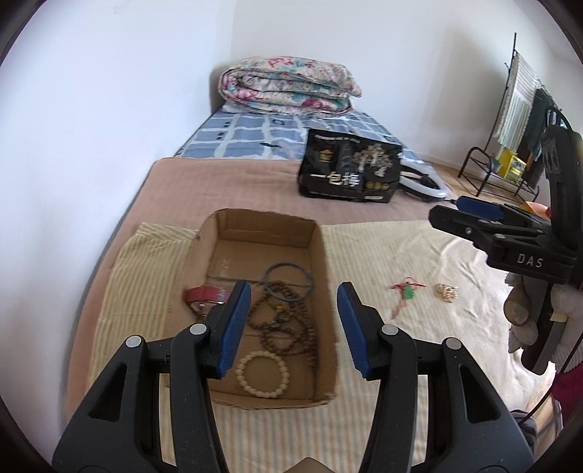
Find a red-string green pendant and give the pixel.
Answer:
(406, 291)

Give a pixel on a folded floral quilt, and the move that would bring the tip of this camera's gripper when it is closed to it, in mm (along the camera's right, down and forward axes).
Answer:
(288, 84), offset (-18, -776, 841)

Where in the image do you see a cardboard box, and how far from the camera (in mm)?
[321,255], 310 mm

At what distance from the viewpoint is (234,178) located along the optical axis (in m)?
0.522

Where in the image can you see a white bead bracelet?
(261, 376)

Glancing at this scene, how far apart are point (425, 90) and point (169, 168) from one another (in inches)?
77.37

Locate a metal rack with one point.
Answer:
(488, 171)

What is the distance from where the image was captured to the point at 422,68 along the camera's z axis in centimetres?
124.0

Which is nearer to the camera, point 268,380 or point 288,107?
point 268,380

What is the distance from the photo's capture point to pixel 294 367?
23.2 cm

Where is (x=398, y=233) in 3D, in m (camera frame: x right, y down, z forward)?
(0.226, 0.007, 0.444)

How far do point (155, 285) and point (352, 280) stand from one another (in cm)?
30.6

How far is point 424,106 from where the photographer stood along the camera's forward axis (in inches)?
58.23

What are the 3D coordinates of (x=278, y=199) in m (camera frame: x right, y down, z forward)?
(-0.030, -0.067, 0.485)

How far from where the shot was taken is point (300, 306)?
0.295 metres

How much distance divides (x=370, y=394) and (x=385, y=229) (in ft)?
1.080

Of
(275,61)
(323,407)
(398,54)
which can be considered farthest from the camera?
(398,54)

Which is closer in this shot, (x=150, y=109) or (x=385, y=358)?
(x=385, y=358)

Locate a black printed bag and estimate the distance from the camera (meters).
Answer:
(350, 167), 0.473 meters

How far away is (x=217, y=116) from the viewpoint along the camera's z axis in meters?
0.981

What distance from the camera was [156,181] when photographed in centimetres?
47.0

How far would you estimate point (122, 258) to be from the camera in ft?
0.991

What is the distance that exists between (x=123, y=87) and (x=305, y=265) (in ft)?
1.684
